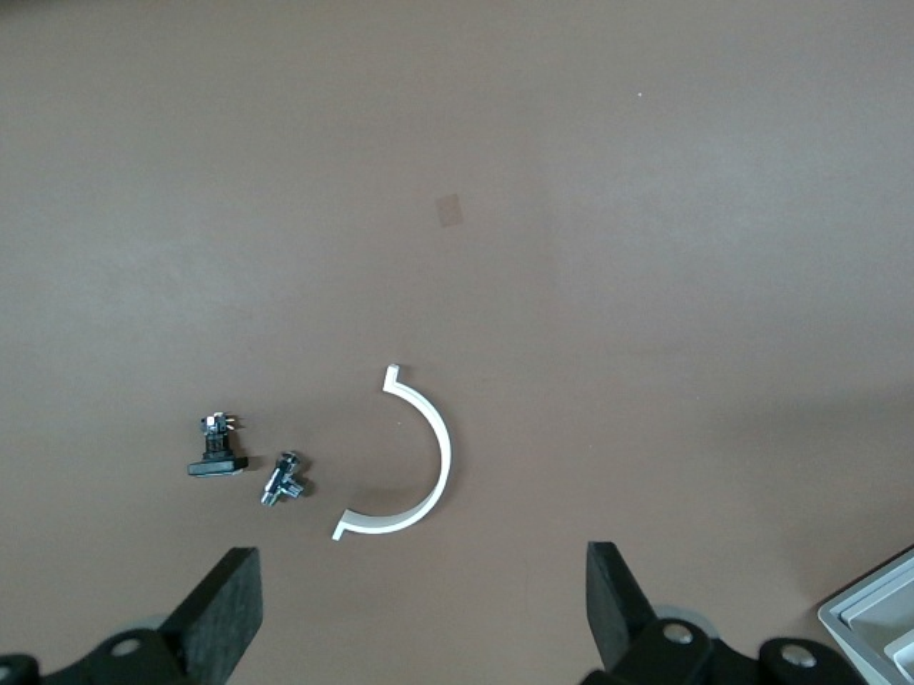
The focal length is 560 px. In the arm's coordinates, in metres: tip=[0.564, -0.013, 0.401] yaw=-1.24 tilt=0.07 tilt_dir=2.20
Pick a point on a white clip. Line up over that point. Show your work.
White clip: at (444, 455)
Going straight down, the gripper lands at: (479, 365)
Offset right in the picture ≈ -0.036 m
Offset up in the picture ≈ -0.091 m
Picture right, in the arm's axes = (cos(yaw), sin(yaw)) = (cos(-1.24), sin(-1.24)) = (0.325, -0.946)
Picture up, in the arm's axes = (-sin(yaw), cos(yaw)) = (0.946, 0.325)
Move = offset right * picture right + offset up * picture up = -0.036 * (0.325, -0.946) + (-0.091) * (0.946, 0.325) = (-0.098, 0.004) m
Target = tip + move = (0.564, -0.013) + (-0.098, 0.004) = (0.466, -0.009) m
Distance to move = sqrt((-0.098)^2 + 0.004^2) = 0.098 m
Lined up before the move (within 0.02 m)? 0.098 >= 0.02, so no
